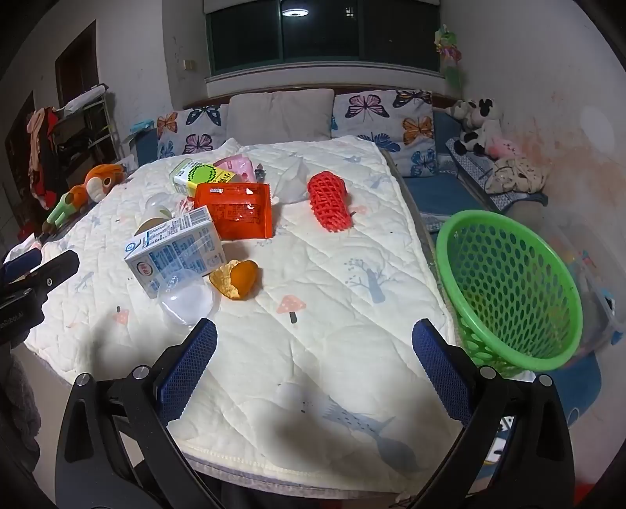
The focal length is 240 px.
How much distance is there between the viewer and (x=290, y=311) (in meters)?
0.221

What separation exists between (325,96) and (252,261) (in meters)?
1.131

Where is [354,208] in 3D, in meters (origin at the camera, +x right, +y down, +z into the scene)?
(0.059, -0.065, 0.348)

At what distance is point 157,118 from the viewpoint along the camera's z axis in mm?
1293

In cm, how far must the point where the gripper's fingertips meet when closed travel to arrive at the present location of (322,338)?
7.9

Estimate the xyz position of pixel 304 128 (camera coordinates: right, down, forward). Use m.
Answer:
(-0.049, -0.625, 1.103)

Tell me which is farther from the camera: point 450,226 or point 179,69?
point 179,69

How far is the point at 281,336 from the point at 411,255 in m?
0.174

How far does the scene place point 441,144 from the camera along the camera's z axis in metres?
1.163

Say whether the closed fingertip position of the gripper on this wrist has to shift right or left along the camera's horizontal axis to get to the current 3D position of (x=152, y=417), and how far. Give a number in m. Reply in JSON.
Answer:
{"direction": "left", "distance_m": 0.045}

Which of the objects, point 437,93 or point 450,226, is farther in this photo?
point 437,93

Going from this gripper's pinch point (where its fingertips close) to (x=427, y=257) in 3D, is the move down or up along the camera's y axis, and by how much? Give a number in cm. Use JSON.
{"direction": "up", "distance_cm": 3.1}

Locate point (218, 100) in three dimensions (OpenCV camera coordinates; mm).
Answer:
(-600, -954, 1205)

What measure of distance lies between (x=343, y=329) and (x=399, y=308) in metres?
0.059

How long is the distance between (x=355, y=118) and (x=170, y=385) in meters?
1.255

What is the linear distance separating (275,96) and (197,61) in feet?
3.789

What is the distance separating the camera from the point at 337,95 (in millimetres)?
1054

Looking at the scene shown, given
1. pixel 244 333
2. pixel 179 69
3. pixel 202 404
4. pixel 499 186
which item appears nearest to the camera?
pixel 202 404

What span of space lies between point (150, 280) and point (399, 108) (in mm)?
1258

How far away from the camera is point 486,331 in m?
0.179

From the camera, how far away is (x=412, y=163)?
44.18 inches

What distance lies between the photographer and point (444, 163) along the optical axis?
1.188m

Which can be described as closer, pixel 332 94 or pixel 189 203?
pixel 189 203

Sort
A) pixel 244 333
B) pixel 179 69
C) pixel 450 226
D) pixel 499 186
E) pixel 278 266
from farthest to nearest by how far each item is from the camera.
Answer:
1. pixel 179 69
2. pixel 499 186
3. pixel 450 226
4. pixel 278 266
5. pixel 244 333

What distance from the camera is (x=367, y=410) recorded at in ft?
0.489

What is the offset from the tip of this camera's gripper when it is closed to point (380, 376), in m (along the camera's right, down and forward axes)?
(0.051, 0.061, 0.039)

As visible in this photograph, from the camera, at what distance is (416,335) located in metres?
0.101
